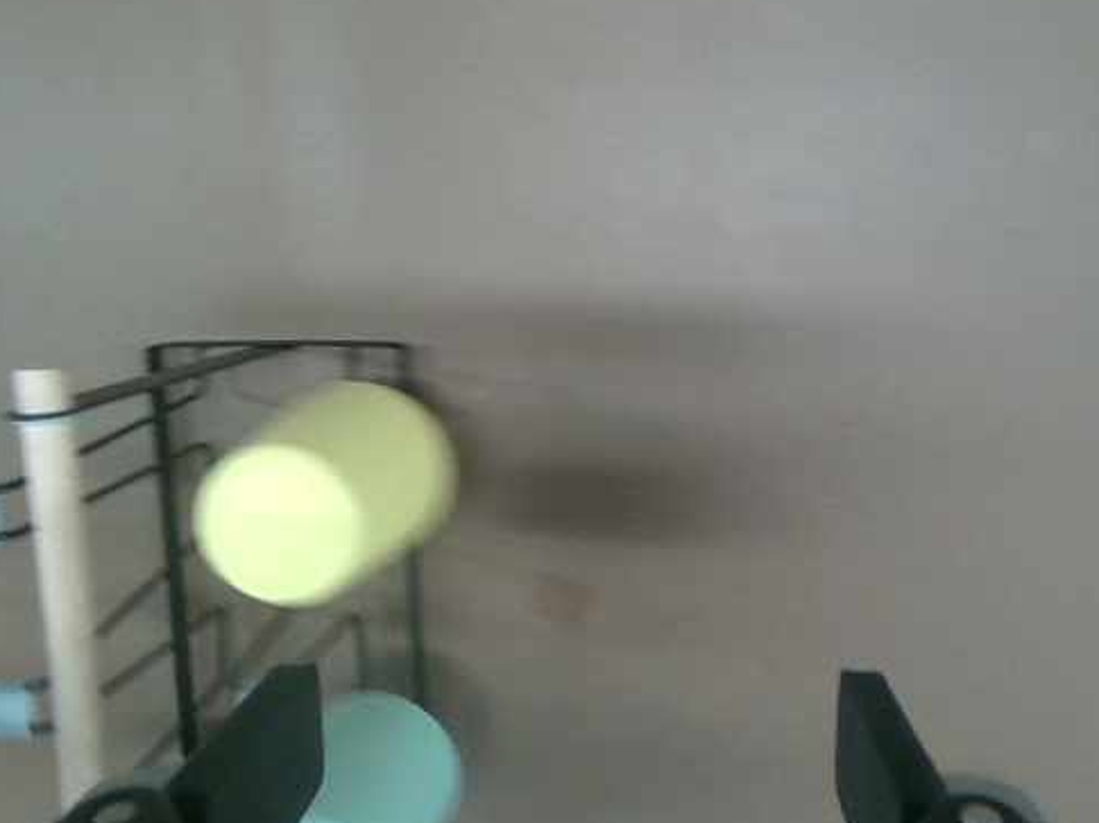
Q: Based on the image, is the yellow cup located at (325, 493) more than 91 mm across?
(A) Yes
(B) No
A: B
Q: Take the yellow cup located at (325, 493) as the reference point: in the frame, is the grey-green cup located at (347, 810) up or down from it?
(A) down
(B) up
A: A
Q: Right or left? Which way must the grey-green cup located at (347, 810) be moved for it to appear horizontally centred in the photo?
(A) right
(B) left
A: A
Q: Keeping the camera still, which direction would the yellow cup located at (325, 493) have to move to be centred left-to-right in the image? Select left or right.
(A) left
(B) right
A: B
